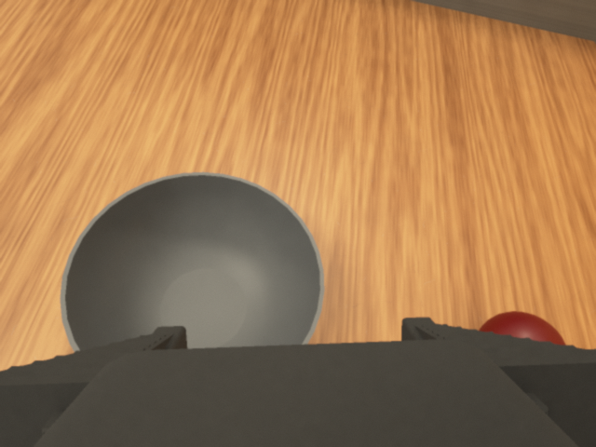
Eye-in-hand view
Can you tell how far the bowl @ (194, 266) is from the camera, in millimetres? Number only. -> 355
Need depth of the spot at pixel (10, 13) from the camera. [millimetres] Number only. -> 487
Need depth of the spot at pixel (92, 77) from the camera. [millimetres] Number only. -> 455
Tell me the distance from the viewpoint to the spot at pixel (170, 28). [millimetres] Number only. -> 516
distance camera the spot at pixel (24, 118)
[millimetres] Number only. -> 413
